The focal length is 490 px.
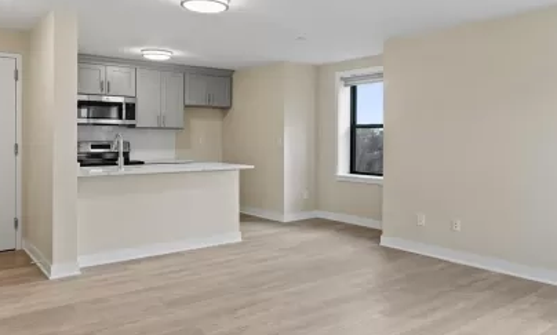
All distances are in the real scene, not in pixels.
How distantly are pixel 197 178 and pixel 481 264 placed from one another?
310cm

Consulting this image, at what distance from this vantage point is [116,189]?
4.98 metres

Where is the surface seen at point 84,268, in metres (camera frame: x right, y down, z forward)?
(-1.73, 0.90, 4.75)

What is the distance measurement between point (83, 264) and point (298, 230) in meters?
2.57

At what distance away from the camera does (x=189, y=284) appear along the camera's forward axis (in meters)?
4.17

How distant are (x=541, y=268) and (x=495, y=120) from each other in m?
1.33

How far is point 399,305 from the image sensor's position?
347 centimetres

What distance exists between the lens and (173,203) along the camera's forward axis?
210 inches

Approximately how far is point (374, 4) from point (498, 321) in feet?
8.49

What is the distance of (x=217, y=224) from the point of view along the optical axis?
567 cm

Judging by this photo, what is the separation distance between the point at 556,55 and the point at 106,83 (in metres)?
5.63

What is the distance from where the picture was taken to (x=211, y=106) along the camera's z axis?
8002 mm

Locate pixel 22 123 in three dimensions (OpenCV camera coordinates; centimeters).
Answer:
(-260, -47, 541)

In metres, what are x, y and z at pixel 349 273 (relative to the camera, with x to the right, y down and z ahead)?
(0.65, 0.94, 4.33)

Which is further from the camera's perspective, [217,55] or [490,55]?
[217,55]

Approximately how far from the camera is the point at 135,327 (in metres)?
3.28

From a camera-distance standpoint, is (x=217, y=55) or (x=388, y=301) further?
(x=217, y=55)

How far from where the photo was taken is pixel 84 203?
190 inches

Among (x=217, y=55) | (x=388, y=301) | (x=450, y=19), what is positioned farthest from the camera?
(x=217, y=55)

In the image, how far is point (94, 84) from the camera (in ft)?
22.5

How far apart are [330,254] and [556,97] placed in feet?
8.66

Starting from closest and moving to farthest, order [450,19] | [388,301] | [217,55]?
[388,301]
[450,19]
[217,55]

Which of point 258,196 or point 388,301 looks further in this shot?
point 258,196
